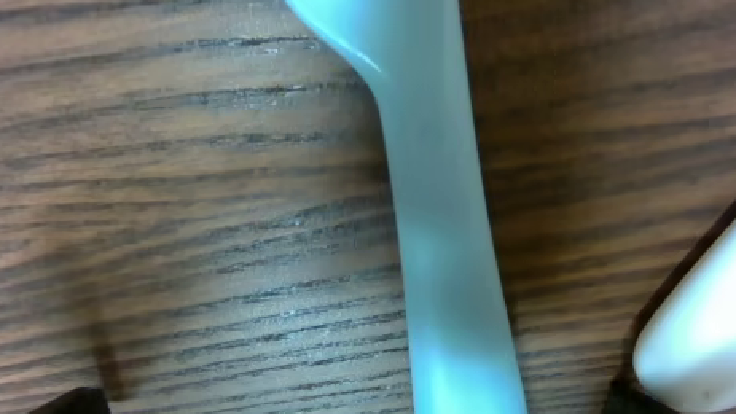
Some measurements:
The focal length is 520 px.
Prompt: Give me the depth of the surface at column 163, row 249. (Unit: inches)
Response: about 3.3in

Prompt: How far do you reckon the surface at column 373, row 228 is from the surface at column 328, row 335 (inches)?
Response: about 0.9in

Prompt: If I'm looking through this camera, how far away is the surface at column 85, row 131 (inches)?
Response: about 3.0in

